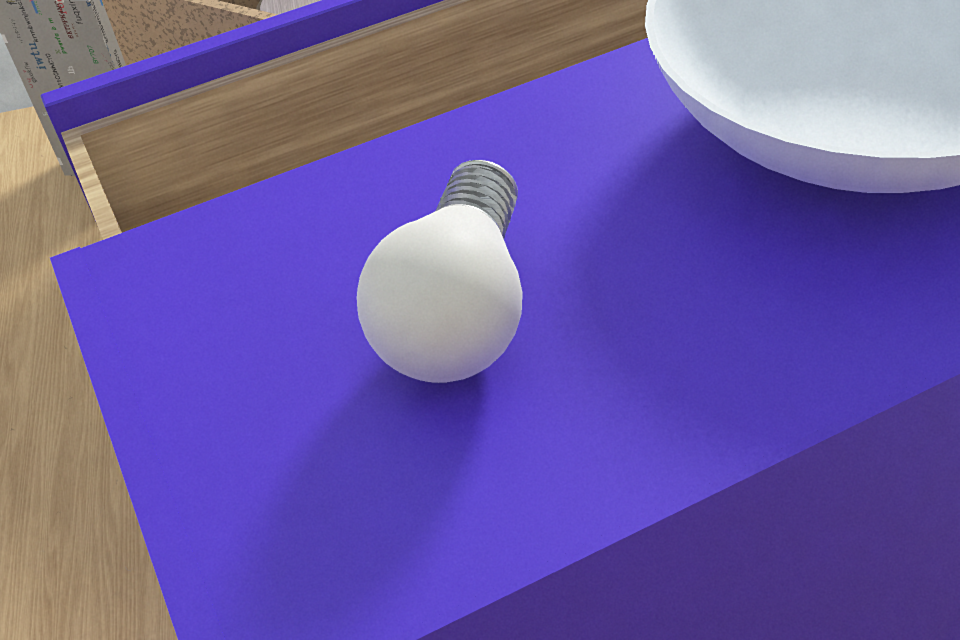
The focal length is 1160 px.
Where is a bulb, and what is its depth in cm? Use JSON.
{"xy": [446, 282], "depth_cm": 35.2}
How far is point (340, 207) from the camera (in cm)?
45.8
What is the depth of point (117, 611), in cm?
72.3
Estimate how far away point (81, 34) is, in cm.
92.3
